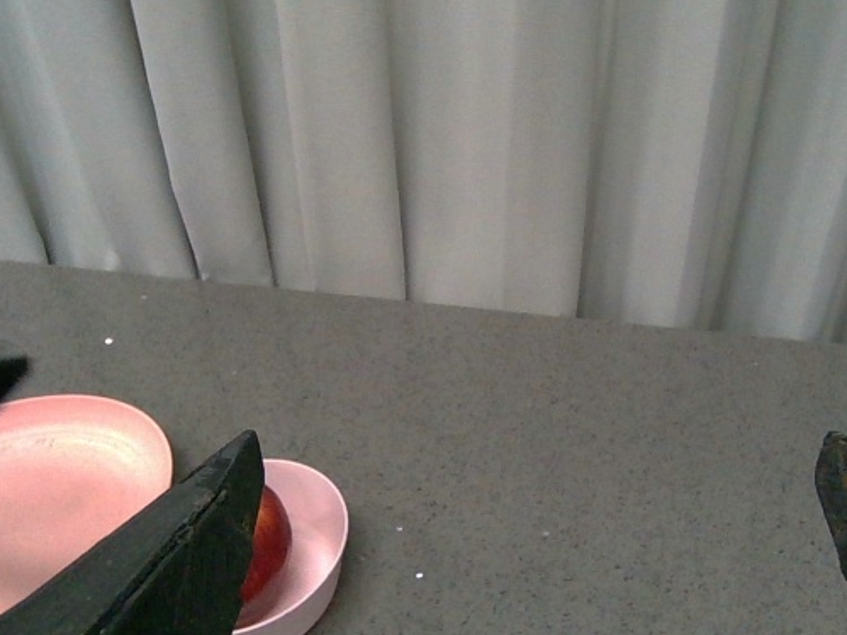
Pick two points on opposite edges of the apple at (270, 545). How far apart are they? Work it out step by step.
True size ≈ 5.2 cm
Opposite edges: (260, 593), (280, 502)
Size in the image = √((280 - 260)² + (593 - 502)²) = 93 px
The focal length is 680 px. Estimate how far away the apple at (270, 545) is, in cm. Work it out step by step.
Distance from the camera = focal length · true size / size in the image = 680 · 5.2 / 93 = 38.0 cm
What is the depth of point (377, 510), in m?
0.465
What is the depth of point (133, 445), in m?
0.493
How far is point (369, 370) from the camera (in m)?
0.600
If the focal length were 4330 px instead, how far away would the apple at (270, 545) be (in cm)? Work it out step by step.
Distance from the camera = focal length · true size / size in the image = 4330 · 5.2 / 93 = 242.1 cm
